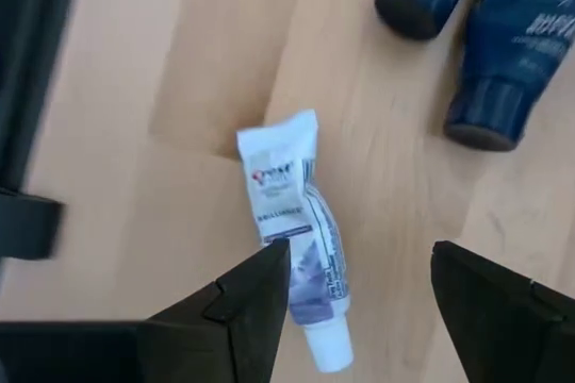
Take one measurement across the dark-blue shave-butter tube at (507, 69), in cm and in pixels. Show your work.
Actual size ≈ 3.1 cm
Edge pixels: (463, 60), (550, 78)
Size in the image = √((550 − 463)² + (78 − 60)²) = 89 px
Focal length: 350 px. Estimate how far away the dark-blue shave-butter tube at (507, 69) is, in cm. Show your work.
Depth = focal length × actual size ÷ size in the image = 350 × 3.1 ÷ 89 = 12.2 cm
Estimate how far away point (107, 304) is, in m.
0.142
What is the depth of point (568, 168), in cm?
14.6
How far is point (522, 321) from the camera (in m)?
0.061
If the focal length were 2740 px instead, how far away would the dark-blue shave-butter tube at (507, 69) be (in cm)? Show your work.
Depth = focal length × actual size ÷ size in the image = 2740 × 3.1 ÷ 89 = 95.4 cm
